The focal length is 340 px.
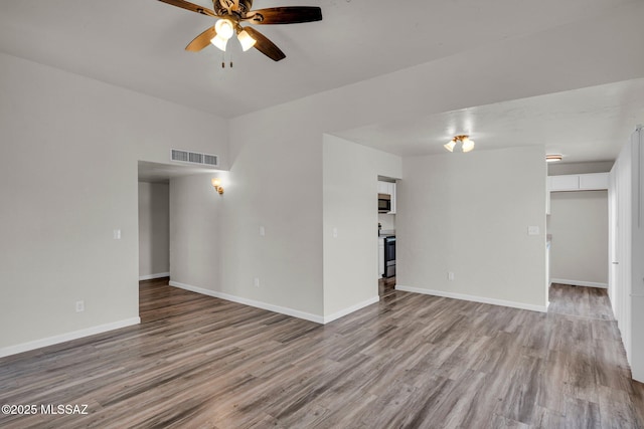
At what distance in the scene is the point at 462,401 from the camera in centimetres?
260

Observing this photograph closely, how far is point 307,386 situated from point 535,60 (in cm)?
337

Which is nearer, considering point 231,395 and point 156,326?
point 231,395

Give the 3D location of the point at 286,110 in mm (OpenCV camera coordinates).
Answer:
(-499, -1461, 4727)

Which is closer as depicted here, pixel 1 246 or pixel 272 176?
pixel 1 246

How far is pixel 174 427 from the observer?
226 cm

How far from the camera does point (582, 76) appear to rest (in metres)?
2.76

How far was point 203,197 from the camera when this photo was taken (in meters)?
5.91

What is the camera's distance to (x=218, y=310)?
4.95m

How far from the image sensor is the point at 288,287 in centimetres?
473

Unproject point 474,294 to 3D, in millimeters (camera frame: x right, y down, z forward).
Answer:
(2471, 1305, 5488)

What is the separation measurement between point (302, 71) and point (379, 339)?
10.2 ft

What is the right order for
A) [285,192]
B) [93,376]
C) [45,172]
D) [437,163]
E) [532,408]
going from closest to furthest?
[532,408]
[93,376]
[45,172]
[285,192]
[437,163]

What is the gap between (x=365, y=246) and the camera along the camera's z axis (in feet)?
17.0

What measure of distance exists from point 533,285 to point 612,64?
331 centimetres

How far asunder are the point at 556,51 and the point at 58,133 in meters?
5.00

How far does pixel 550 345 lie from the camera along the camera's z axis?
145 inches

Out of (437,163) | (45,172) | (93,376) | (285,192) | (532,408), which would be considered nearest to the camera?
(532,408)

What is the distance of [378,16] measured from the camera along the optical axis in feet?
8.78

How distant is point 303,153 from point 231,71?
1.34 m

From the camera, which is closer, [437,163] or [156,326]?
[156,326]

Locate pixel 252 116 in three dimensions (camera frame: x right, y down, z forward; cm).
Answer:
(-107, -151, 517)

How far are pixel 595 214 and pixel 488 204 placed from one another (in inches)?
111
